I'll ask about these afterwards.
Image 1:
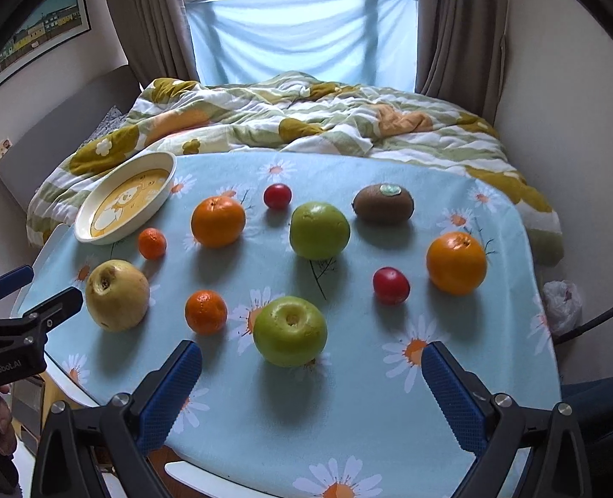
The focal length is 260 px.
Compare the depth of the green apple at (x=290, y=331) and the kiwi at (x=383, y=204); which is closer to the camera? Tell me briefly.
Closer: the green apple
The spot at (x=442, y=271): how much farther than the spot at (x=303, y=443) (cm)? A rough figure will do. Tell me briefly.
Something like 5 centimetres.
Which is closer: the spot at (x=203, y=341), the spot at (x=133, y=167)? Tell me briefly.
I'd say the spot at (x=203, y=341).
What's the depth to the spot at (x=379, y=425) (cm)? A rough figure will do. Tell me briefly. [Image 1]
The depth is 15 centimetres.
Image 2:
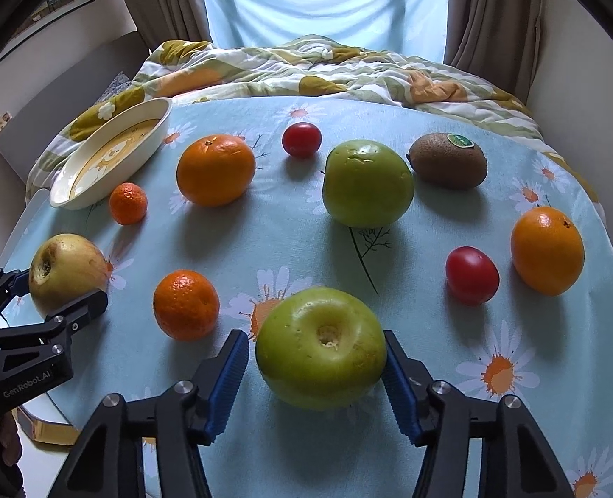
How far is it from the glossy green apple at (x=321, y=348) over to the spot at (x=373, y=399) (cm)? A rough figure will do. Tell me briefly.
Approximately 5 centimetres.
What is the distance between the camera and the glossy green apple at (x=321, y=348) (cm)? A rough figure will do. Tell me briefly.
9 centimetres or so.
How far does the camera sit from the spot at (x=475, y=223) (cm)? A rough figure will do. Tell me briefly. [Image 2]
16 centimetres, roughly.
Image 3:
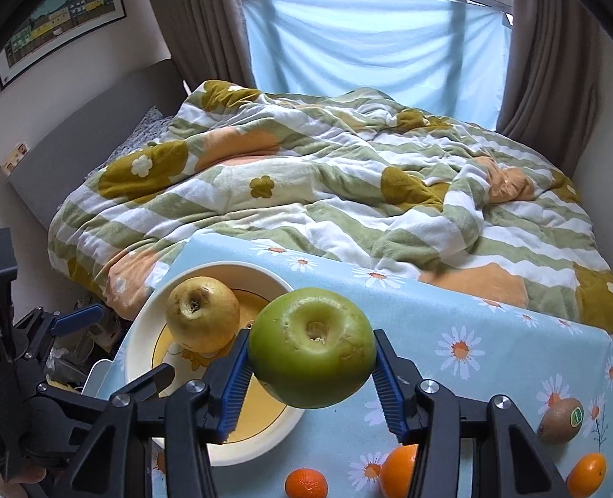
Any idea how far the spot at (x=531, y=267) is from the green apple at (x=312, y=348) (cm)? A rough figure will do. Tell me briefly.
Just about 59 centimetres.
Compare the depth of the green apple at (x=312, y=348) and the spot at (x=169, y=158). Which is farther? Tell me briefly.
I think the spot at (x=169, y=158).
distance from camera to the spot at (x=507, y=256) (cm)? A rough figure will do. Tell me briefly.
That's 46 centimetres.
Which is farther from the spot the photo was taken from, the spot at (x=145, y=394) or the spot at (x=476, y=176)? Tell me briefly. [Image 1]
The spot at (x=476, y=176), I'd say.
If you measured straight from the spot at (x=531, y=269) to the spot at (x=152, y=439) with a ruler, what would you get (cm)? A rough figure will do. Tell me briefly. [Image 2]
About 24 centimetres.
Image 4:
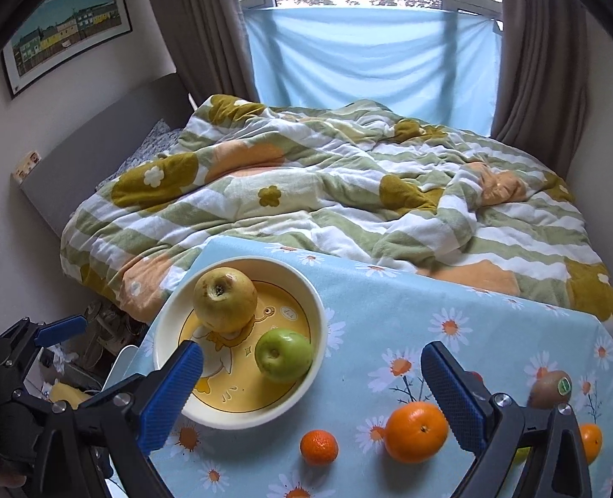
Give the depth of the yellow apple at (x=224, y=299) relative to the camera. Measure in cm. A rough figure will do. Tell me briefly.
That's 25 centimetres.
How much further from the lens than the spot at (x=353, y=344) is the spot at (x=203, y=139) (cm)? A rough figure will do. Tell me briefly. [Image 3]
63 centimetres, approximately.
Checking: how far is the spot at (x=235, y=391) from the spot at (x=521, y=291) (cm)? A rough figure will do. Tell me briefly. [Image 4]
About 56 centimetres, straight-line.
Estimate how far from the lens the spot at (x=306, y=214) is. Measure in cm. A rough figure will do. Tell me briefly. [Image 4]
Depth: 68 centimetres.
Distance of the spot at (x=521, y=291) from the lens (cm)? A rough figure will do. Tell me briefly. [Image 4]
Looks like 41 centimetres.
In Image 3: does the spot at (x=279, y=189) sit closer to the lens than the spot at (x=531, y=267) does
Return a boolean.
false
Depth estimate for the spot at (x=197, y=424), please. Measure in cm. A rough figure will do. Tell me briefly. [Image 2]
Roughly 6 centimetres from the viewpoint.
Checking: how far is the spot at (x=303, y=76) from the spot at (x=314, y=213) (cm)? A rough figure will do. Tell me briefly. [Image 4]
Around 104 centimetres.
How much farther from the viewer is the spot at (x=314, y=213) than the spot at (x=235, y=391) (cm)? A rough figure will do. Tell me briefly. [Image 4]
Close to 44 centimetres.
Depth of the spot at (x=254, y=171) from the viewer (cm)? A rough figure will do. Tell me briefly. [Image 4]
Estimated at 77 centimetres.
